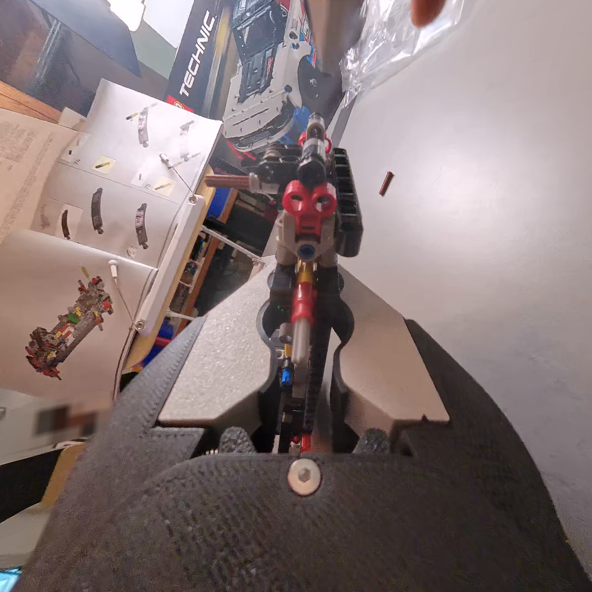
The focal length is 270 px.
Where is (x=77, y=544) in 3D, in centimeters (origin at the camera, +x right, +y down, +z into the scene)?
(-3.6, 4.1, 4.7)

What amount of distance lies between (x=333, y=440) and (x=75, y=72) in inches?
208.01

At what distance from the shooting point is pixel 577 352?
0.113 metres

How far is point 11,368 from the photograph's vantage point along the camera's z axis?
391 millimetres

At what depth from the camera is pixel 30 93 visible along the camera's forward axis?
9.770ft

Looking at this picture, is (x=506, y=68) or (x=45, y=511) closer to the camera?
(x=506, y=68)

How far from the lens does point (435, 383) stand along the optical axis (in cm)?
7.2

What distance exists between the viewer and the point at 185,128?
0.422m

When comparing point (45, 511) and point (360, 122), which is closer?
point (360, 122)

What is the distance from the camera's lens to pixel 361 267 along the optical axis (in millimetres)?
268

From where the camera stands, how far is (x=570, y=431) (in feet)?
0.352

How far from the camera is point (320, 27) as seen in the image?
8.9cm

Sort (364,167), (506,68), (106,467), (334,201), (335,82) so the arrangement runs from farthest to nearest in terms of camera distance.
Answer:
1. (335,82)
2. (364,167)
3. (506,68)
4. (334,201)
5. (106,467)

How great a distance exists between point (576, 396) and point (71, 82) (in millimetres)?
5292

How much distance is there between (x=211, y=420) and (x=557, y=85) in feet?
0.840

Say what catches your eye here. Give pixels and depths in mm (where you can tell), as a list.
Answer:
- clear bag [396,31]
- grey table [490,248]: 161 mm
- partly built lego chassis [310,220]: 82 mm
- open instruction booklet [99,234]: 391 mm

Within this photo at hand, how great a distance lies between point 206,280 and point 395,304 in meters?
1.678

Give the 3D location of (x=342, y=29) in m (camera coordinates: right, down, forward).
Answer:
(0.016, -0.089, 0.088)
